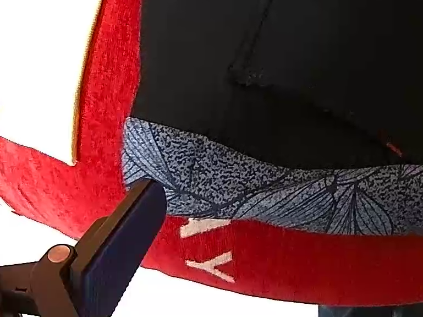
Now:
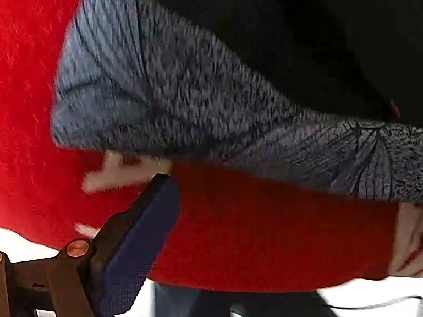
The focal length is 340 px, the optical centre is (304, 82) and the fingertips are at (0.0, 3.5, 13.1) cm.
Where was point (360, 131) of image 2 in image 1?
[335, 187]
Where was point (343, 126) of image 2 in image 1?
[318, 185]
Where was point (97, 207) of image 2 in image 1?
[192, 247]
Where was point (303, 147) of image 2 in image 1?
[280, 206]
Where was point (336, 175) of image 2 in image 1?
[331, 220]
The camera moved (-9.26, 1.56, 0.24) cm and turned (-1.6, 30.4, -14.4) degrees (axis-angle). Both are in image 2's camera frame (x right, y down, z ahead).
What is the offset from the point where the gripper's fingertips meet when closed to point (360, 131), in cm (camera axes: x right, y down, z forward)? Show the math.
Same point in image 1: (335, 187)
Lens distortion: small
With the camera's turn undone = (335, 187) rotated by (1.6, -30.4, 14.4) degrees = (116, 169)
Shift in x = 116 - 360 = -244 px
Pixels from centre = 116 - 304 = -188 px
Depth = (focal length * move right - pixels from centre * move ahead) / shift = (340 * (-9.26) - (-188) * 0.24) / (-244) = (-3148.4 - (-45.12)) / (-244) = -3103.28 / (-244) = 12.7 cm
Right of the camera = (x - centre x) * depth / focal length = (360 - 304) * 12.7 / 340 = 2.1 cm
Down from the camera = (y - centre y) * depth / focal length = (131 - 82) * 12.7 / 340 = 1.8 cm
From the fingertips = (right, down, depth) - fingertips = (2.1, 1.8, 12.7) - (0.0, 3.5, 13.1) = (2.1, -1.7, -0.4) cm
Between the fingers? maybe
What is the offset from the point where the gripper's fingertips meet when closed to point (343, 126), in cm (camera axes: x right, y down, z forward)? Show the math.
Same point in image 1: (318, 185)
Lens distortion: small
With the camera's turn undone = (318, 185) rotated by (1.6, -30.4, 14.4) degrees = (95, 165)
Shift in x = 95 - 343 = -248 px
Pixels from centre = 95 - 304 = -209 px
Depth = (focal length * move right - pixels from centre * move ahead) / shift = (340 * (-9.26) - (-209) * 0.24) / (-248) = (-3148.4 - (-50.16)) / (-248) = -3098.24 / (-248) = 12.5 cm
Right of the camera = (x - centre x) * depth / focal length = (343 - 304) * 12.5 / 340 = 1.4 cm
Down from the camera = (y - centre y) * depth / focal length = (126 - 82) * 12.5 / 340 = 1.6 cm
From the fingertips = (right, down, depth) - fingertips = (1.4, 1.6, 12.5) - (0.0, 3.5, 13.1) = (1.4, -1.9, -0.6) cm
Between the fingers? no
